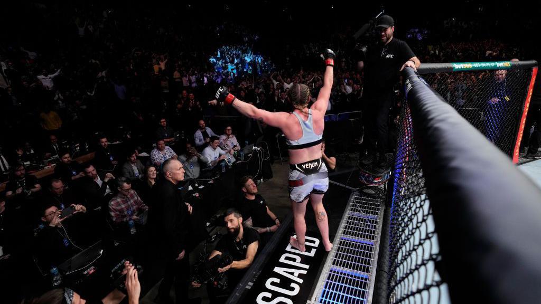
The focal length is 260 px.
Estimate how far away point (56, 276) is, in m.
3.166
